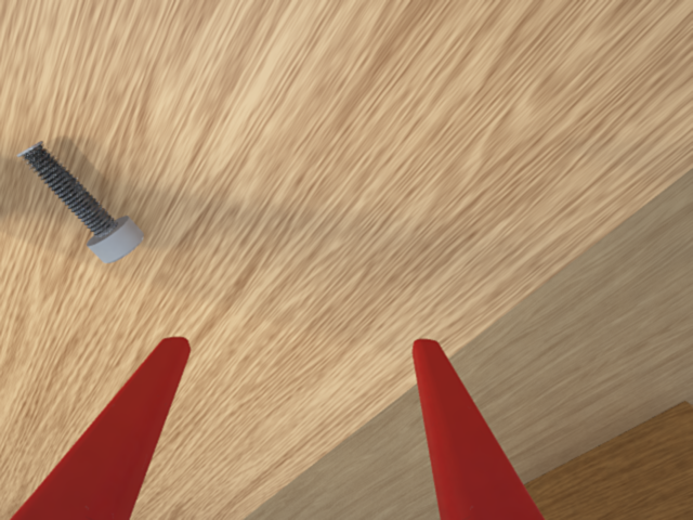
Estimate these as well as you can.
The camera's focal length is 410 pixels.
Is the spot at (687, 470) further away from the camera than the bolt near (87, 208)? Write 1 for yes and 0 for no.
1
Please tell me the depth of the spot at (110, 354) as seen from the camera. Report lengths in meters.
0.442 meters
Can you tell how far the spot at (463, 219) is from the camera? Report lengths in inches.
13.8 inches
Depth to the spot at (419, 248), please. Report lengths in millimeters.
369 millimeters
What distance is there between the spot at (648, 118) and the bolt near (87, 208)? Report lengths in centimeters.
42.2 centimeters
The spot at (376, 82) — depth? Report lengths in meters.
0.287 meters
